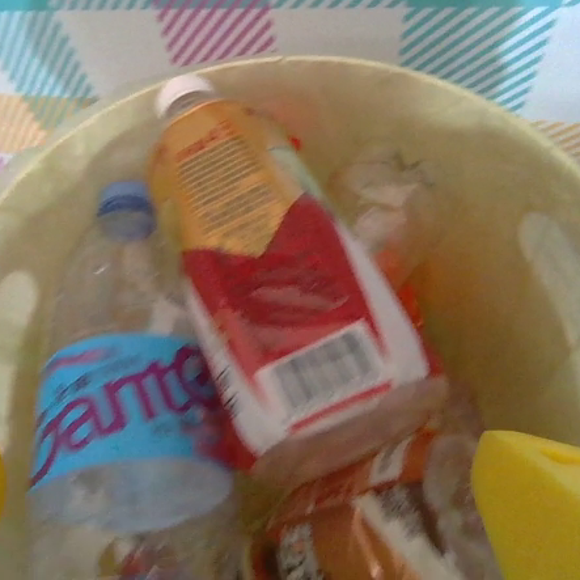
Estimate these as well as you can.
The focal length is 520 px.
Does pointing the jaws straight at the white cap at pixel (177, 88) require an upward or a downward shift in the gripper camera image? -> Up, in the camera frame.
Fingertips: closer than 8 cm to the bin at pixel (536, 286)? -> no
What's the sideways correction so the jaws line up with the white cap at pixel (177, 88)? -> Something like 2.7 cm to the left.
Report the distance the white cap at pixel (177, 88) lies ahead of the fingertips along the gripper's heading. -> 19.0 cm along the approach axis.
